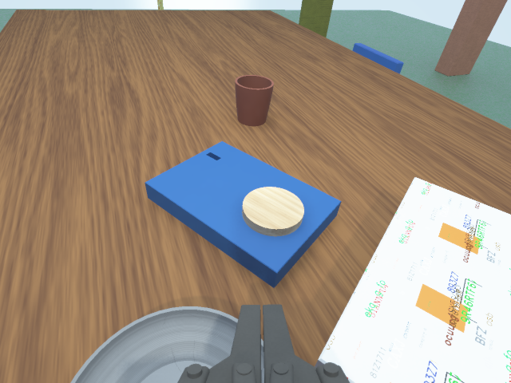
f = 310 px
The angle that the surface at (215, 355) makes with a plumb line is 56 degrees.
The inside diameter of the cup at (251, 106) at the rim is 4.1 centimetres.
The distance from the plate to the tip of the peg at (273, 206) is 0.8 centimetres.
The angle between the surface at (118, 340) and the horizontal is 65 degrees.
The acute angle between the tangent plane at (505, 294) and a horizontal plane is 0 degrees.
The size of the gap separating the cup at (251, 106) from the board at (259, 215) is 7.1 centimetres.
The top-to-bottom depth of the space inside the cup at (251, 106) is 4.5 centimetres.
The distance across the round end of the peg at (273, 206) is 4.7 centimetres.
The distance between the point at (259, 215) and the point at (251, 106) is 17.9 centimetres.
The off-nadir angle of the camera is 50 degrees.
